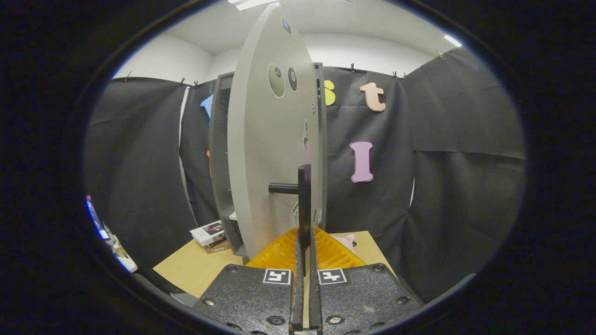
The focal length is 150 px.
What's the depth of pixel (350,145) in this frame?
Roughly 296 mm.

What's the depth of pixel (367,222) in this frame?
Roughly 326 mm.

What's the depth of pixel (366,257) in this frame?
Roughly 191 mm.

What's the depth of pixel (211,108) in this frame?
Roughly 127 mm.

What's the depth of pixel (366,228) in this frame?
Roughly 327 mm.

